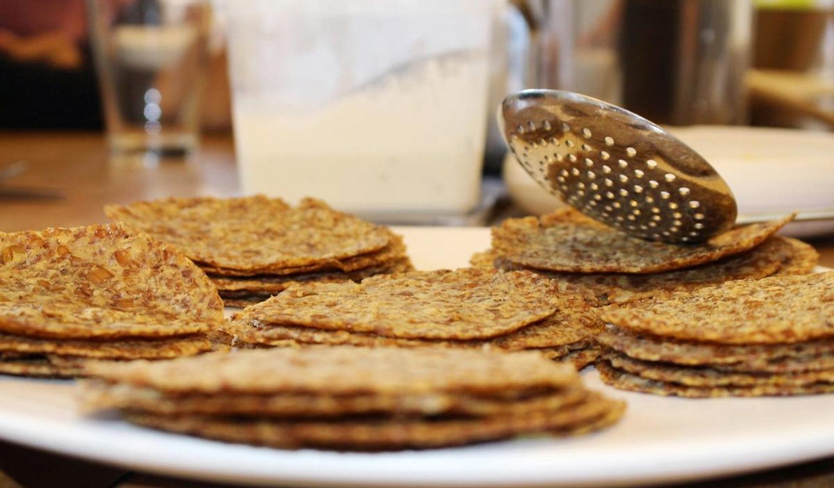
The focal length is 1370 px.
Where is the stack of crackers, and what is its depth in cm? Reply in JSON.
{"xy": [355, 396], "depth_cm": 31.6}
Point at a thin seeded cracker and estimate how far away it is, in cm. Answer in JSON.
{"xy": [324, 402], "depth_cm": 31.5}
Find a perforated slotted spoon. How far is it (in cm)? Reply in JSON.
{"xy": [616, 167], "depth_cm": 48.1}
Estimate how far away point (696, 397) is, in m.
0.378
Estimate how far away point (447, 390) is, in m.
0.315
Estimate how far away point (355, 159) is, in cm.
64.6
